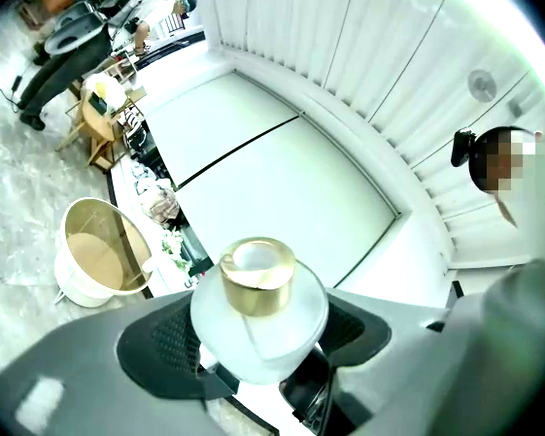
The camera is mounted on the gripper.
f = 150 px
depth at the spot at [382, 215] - 1.53 m
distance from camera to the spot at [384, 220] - 1.52 m
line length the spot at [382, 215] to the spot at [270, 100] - 2.19 m
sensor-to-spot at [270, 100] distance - 1.86 m
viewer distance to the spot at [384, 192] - 1.54 m
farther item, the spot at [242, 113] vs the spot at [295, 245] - the spot at [242, 113]
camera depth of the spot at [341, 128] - 1.55 m
